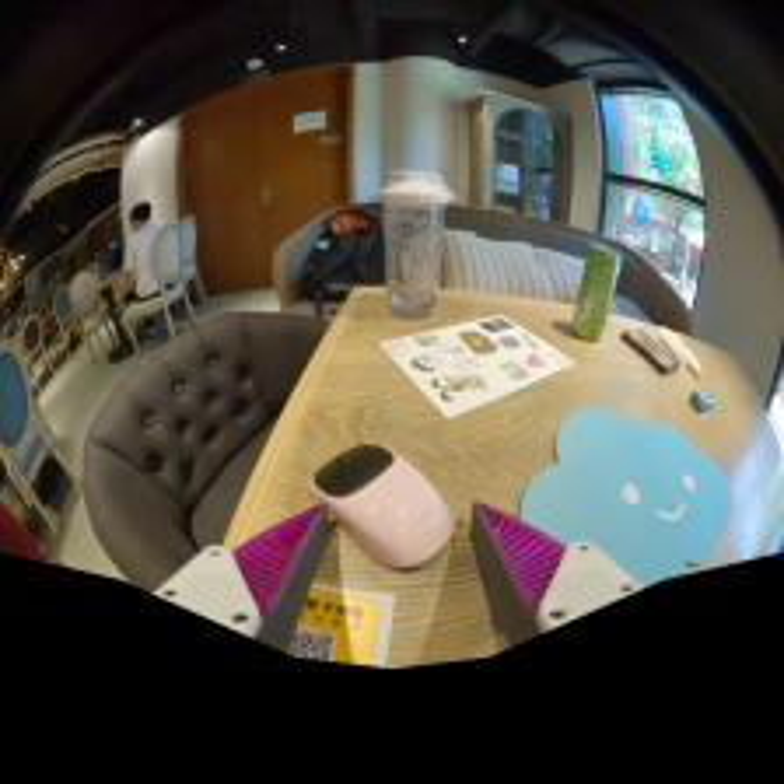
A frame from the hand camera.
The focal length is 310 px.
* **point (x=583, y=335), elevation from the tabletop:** 0 mm
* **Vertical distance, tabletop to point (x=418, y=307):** 18 mm
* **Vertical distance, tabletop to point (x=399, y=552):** 26 mm
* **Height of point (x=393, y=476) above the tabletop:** 44 mm
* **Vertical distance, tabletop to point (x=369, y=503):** 43 mm
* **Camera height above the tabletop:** 196 mm
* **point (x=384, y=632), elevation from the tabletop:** 0 mm
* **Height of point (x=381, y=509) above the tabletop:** 41 mm
